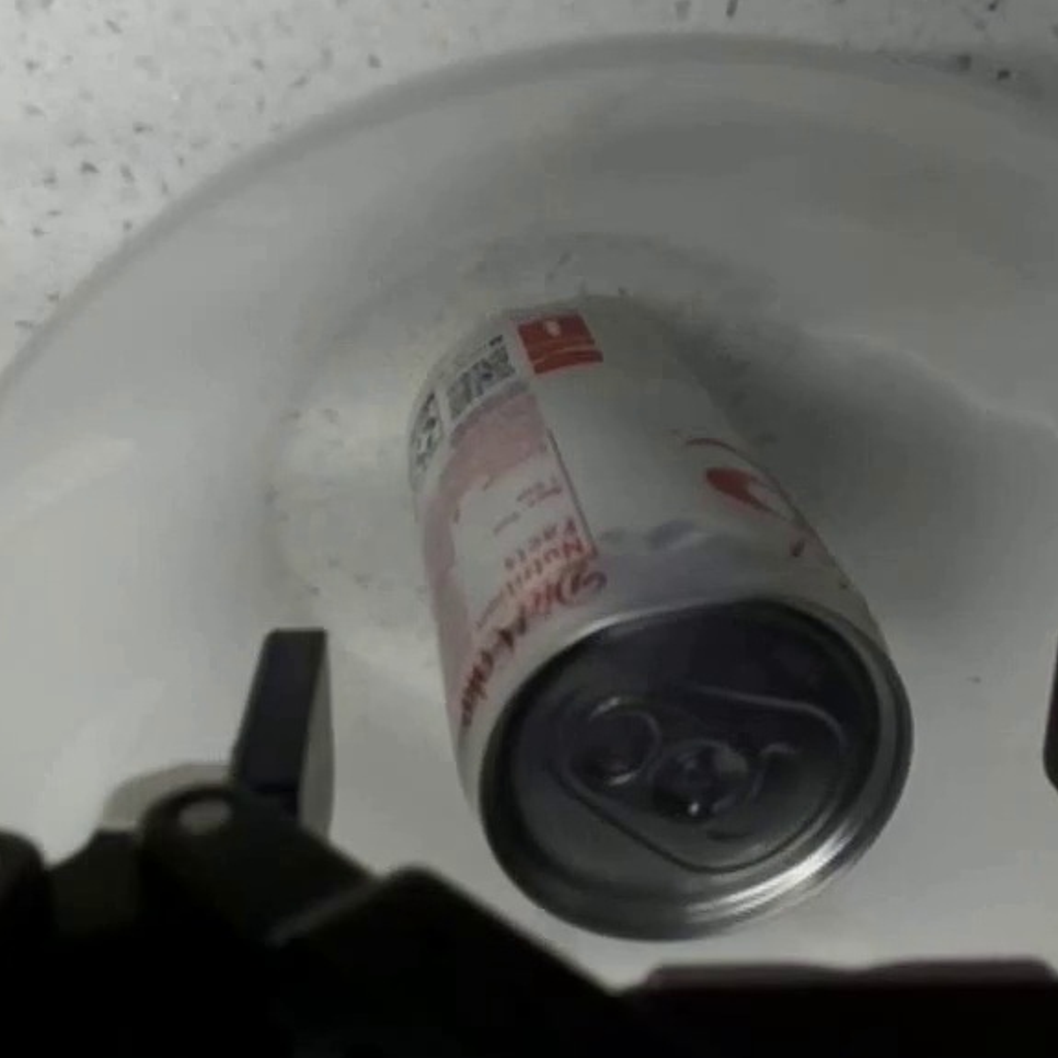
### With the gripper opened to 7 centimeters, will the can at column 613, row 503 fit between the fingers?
Yes.

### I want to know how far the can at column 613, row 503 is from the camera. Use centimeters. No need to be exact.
17 centimeters.

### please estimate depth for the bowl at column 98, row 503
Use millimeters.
196 millimeters.

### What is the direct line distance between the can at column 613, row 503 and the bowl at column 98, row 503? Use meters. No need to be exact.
0.08 meters.

